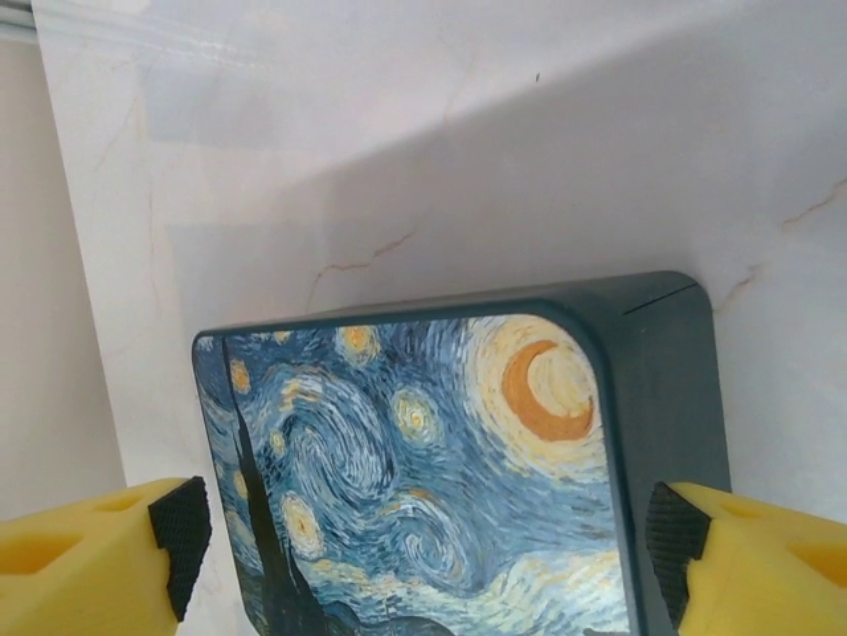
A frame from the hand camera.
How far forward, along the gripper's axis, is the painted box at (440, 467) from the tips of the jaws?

~0.025 m

